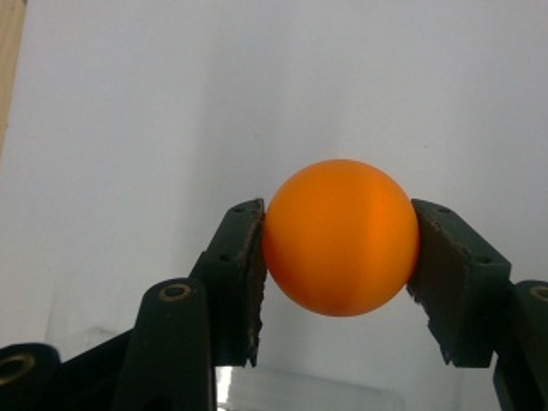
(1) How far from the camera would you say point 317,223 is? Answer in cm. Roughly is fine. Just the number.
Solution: 7
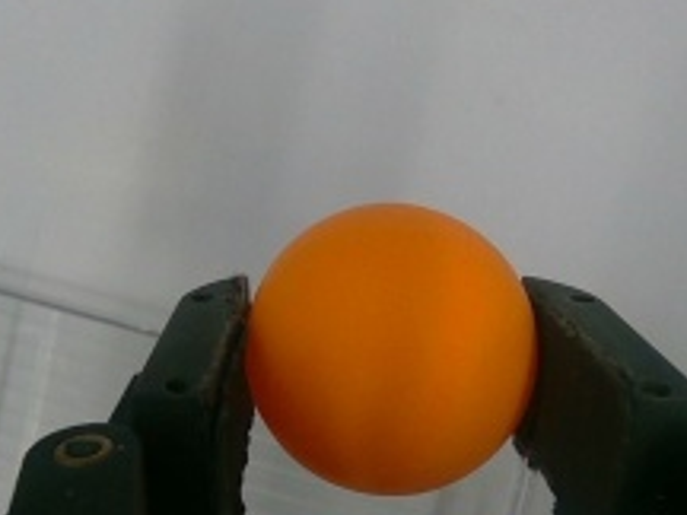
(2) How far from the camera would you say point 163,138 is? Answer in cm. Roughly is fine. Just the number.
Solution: 30
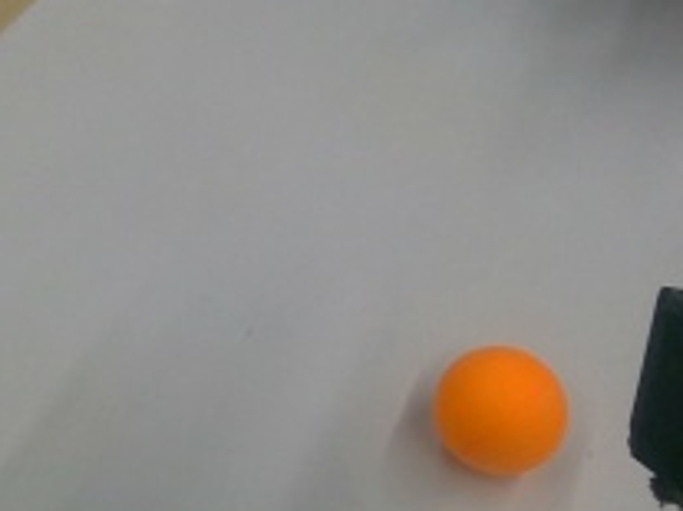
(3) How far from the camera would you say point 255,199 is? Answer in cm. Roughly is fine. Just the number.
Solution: 33
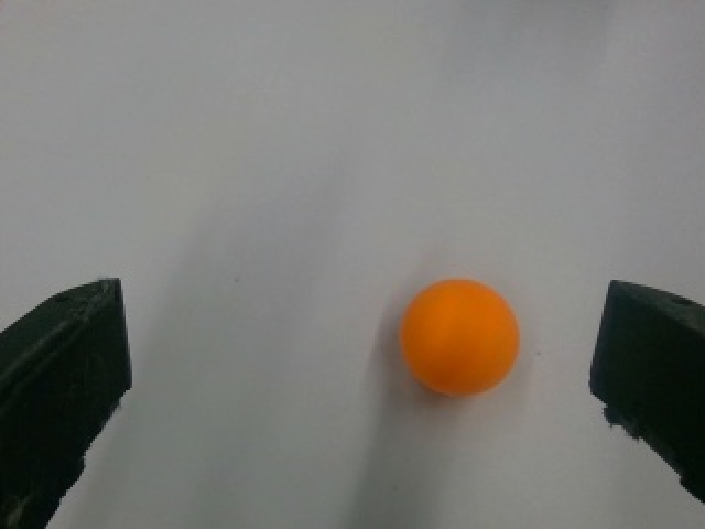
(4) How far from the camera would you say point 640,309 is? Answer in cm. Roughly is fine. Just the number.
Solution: 8
